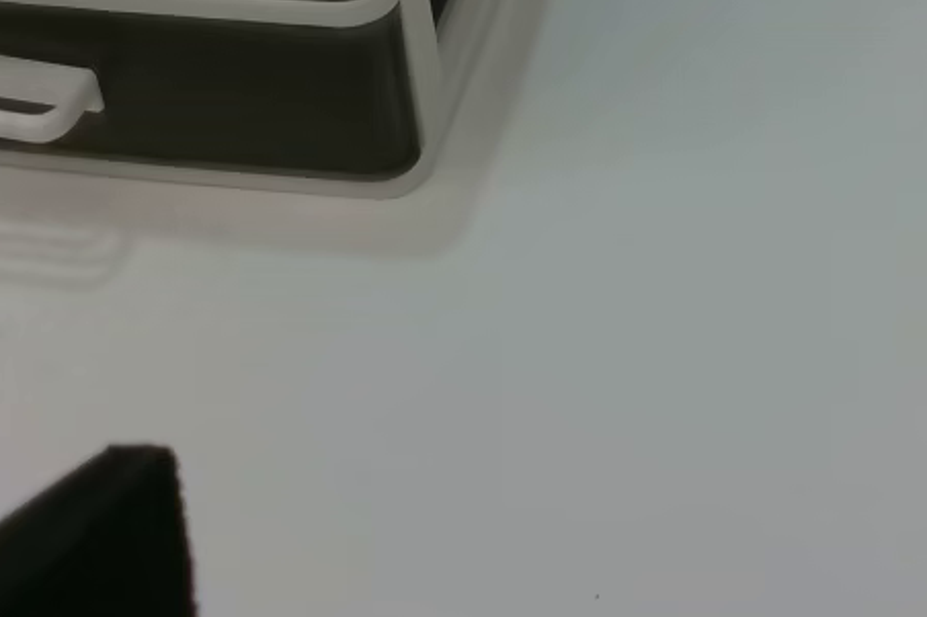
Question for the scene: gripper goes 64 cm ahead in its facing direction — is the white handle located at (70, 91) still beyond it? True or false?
False
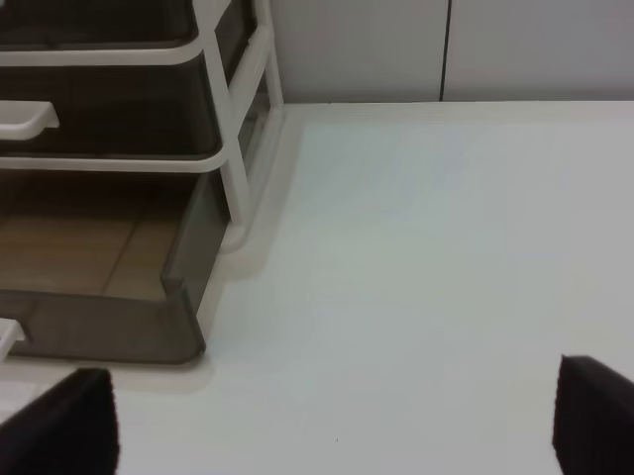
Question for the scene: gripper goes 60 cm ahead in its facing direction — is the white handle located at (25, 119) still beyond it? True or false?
False
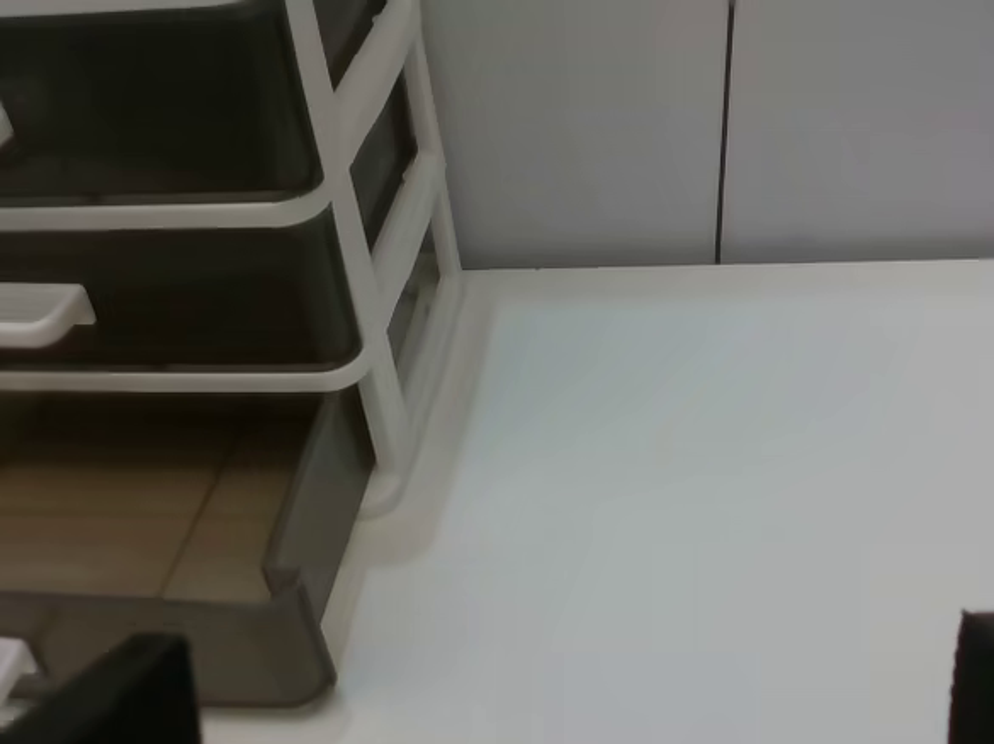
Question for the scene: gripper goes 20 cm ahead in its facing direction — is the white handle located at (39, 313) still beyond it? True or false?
True
